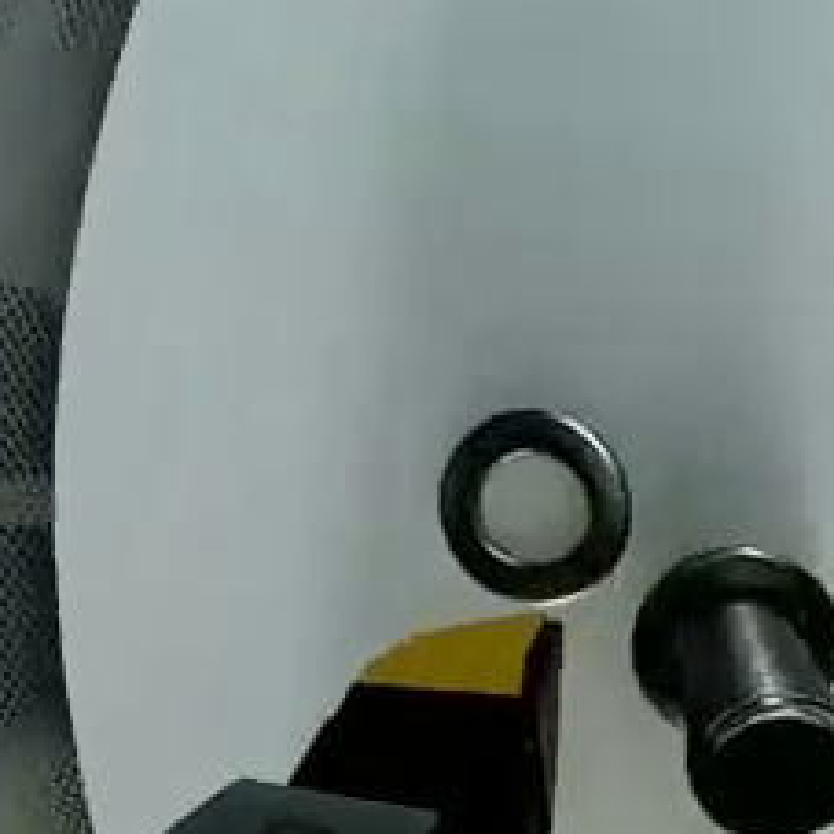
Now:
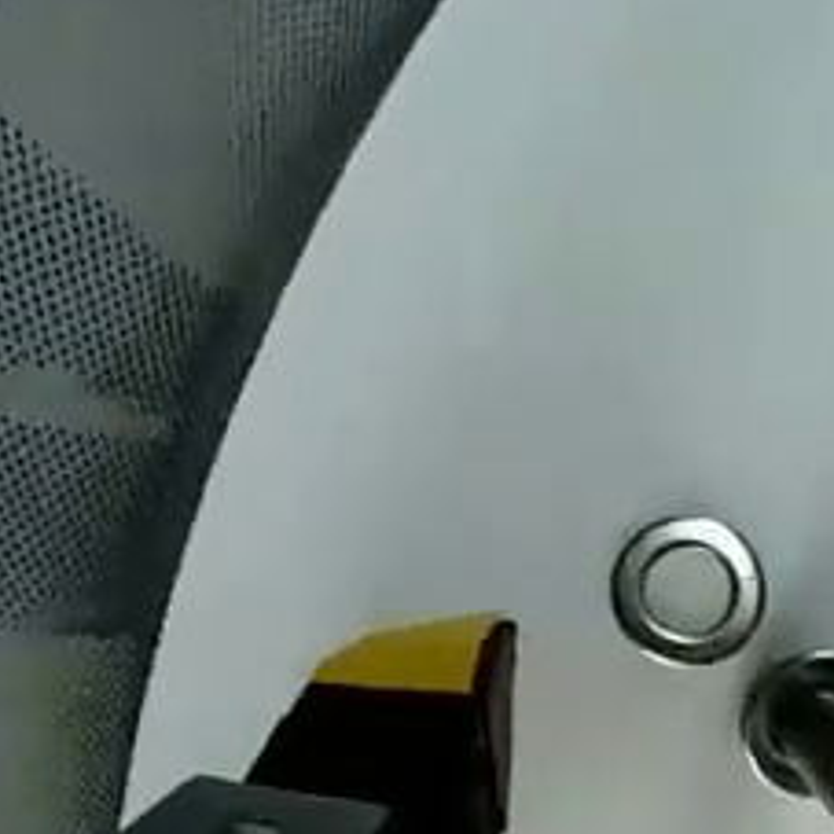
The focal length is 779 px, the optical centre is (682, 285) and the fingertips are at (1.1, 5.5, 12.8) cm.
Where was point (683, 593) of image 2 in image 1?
[527, 512]
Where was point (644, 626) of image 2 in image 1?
[484, 554]
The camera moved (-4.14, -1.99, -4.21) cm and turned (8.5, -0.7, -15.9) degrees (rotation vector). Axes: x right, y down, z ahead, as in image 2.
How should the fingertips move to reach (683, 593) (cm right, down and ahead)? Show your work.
Same point in image 1: (527, 512)
Lens distortion: large, but it has little effect on this depth
Corrected for the turn = (527, 512) rotated by (-8.5, 0.7, 15.9) degrees = (454, 588)
Disparity in x = 454 - 683 = -229 px
Pixels from centre = 454 - 682 = -228 px
Depth = (focal length × move right - pixels from centre × move ahead) / disparity = (779 × (-4.14) - (-228) × (-4.21)) / (-229) = (-3225.06 - 959.88) / (-229) = -4184.94 / (-229) = 18.3 cm
Right of the camera ≈ 0.0 cm
Down from the camera ≈ 7.7 cm
Offset = (right, down, depth) - fingertips = (0.0, 7.7, 18.3) - (1.1, 5.5, 12.8) = (-1.1, 2.2, 5.5) cm
Is that point where the fingertips would close? no
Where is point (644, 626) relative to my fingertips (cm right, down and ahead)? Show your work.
Same point in image 1: (484, 554)
Lens distortion: large, but it has little effect on this depth
Corrected for the turn = (484, 554) rotated by (-8.5, 0.7, 15.9) degrees = (396, 619)
Disparity in x = 396 - 644 = -248 px
Pixels from centre = 396 - 682 = -286 px
Depth = (focal length × move right - pixels from centre × move ahead) / disparity = (779 × (-4.14) - (-286) × (-4.21)) / (-248) = (-3225.06 - 1204.06) / (-248) = -4429.12 / (-248) = 17.9 cm
Right of the camera ≈ -0.9 cm
Down from the camera ≈ 8.4 cm
Offset = (right, down, depth) - fingertips = (-0.9, 8.4, 17.9) - (1.1, 5.5, 12.8) = (-2.0, 2.9, 5.1) cm
Is that point where the fingertips would close? no
